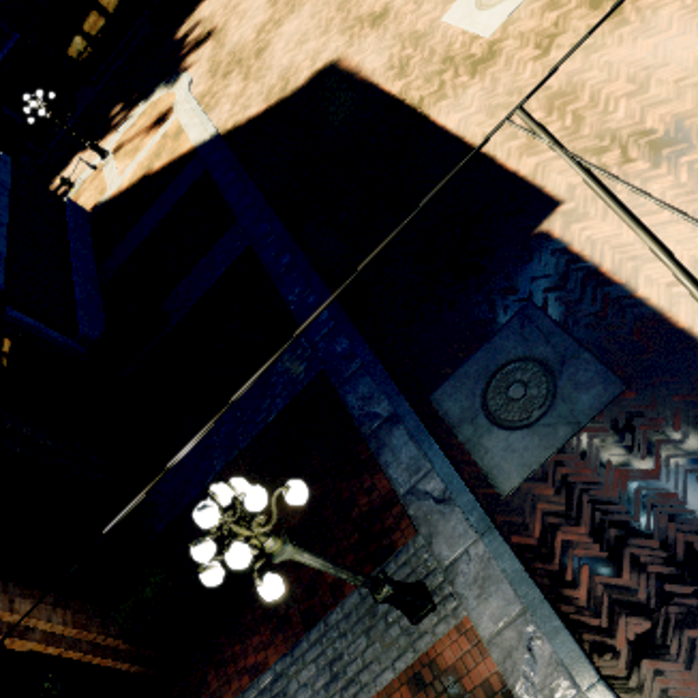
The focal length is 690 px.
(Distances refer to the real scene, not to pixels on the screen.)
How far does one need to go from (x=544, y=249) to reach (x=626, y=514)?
411 cm

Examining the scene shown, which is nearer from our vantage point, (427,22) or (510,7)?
(510,7)

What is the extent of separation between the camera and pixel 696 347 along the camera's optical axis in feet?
27.1

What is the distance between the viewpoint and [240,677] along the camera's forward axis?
33.3 feet

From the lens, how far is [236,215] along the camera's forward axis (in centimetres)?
1687

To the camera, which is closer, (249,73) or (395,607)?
(395,607)

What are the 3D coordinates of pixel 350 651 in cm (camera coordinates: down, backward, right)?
(390, -917, -3)

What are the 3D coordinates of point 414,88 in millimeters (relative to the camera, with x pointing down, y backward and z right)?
(-5666, -14623, 1358)

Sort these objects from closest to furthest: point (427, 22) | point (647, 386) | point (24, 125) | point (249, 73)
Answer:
point (647, 386) → point (427, 22) → point (249, 73) → point (24, 125)

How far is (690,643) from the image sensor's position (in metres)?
7.03

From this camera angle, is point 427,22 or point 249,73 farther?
point 249,73

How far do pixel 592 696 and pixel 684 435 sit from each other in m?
2.90

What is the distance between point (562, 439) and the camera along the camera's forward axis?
8790 millimetres

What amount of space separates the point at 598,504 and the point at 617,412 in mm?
1136

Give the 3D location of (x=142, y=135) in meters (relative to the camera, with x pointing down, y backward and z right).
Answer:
(-8.03, -24.72, -7.80)

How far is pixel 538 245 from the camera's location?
34.3ft

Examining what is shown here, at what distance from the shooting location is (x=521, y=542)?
8.54 meters

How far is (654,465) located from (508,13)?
388 inches

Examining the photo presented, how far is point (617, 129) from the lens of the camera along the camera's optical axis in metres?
10.5

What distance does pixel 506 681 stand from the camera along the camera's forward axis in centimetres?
779

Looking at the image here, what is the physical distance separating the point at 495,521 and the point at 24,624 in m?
6.82

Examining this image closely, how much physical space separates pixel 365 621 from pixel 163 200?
15.0 m

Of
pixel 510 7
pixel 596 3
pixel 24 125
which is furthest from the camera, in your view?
pixel 24 125
